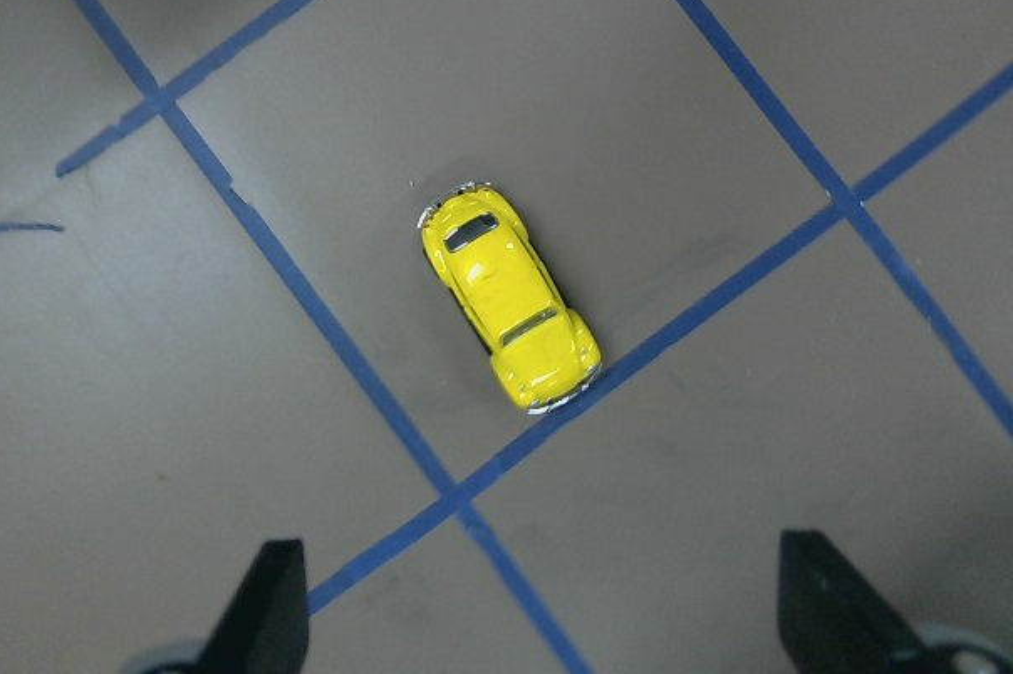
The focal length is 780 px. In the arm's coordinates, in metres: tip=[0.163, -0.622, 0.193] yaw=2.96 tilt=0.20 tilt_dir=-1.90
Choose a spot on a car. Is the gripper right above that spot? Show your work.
Car: at (537, 339)
Going straight down, the gripper lands at: (496, 435)
Error right in the picture ≈ 0.018 m
Error up in the picture ≈ 0.043 m
Picture right, in the arm's axes = (cos(yaw), sin(yaw)) = (cos(2.96), sin(2.96)) = (-0.984, 0.181)
Picture up, in the arm's axes = (-sin(yaw), cos(yaw)) = (-0.181, -0.984)
Move = error right × picture right + error up × picture up = 0.018 × (-0.984, 0.181) + 0.043 × (-0.181, -0.984) = (-0.025, -0.039) m
Target = tip + move = (0.163, -0.622) + (-0.025, -0.039) = (0.138, -0.661) m
Distance to move = √((-0.025)² + (-0.039)²) = 0.046 m
Lined up (within 0.02 m)? 0.046 ≥ 0.02, so no
